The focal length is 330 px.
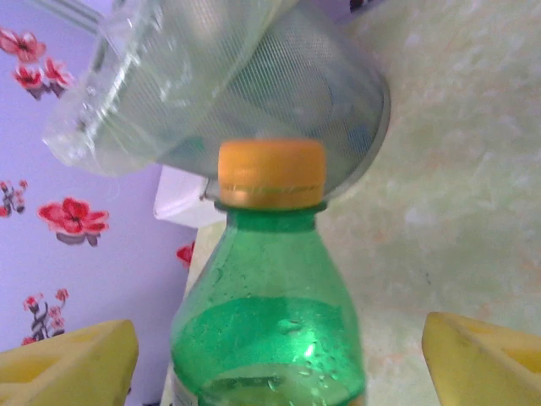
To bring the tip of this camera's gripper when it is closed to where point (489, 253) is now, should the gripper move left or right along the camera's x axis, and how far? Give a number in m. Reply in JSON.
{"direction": "right", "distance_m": 0.180}

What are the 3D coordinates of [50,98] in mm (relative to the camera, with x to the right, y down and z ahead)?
(-414, -196, 606)

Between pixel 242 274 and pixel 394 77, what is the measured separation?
0.393 metres

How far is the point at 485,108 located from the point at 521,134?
1.72 inches

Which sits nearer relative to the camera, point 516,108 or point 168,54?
point 168,54

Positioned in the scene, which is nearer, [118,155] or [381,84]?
[118,155]

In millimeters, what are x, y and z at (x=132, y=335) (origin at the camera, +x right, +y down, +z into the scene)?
(-40, 37, 92)

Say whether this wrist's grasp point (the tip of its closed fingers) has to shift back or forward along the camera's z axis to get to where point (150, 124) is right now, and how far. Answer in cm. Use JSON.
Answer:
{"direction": "forward", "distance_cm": 16.1}

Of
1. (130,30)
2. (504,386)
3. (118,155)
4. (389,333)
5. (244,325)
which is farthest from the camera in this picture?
(389,333)

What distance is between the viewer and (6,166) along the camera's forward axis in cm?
56.1

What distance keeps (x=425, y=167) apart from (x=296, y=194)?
29.7 centimetres

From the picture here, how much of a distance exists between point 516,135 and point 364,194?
0.156 metres

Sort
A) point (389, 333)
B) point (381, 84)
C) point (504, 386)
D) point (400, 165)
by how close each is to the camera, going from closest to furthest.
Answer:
point (504, 386) → point (389, 333) → point (400, 165) → point (381, 84)

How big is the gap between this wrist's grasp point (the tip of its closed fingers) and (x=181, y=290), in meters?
0.701

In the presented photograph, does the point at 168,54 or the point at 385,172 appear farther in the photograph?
the point at 385,172

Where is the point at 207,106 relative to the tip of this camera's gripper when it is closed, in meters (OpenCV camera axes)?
(-0.053, -0.112, 0.165)

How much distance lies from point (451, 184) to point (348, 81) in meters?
0.146

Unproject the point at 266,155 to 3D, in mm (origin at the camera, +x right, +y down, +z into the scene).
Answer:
(-2, -12, 85)

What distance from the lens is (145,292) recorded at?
2.278 ft

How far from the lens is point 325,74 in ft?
1.034

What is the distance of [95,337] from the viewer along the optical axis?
7.8 centimetres

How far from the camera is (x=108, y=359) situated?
80mm

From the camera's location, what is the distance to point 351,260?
14.94 inches

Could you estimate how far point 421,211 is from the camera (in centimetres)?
33.0

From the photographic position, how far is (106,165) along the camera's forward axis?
0.289 meters

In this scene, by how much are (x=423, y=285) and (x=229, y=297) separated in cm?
27.7

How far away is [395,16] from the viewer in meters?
0.427
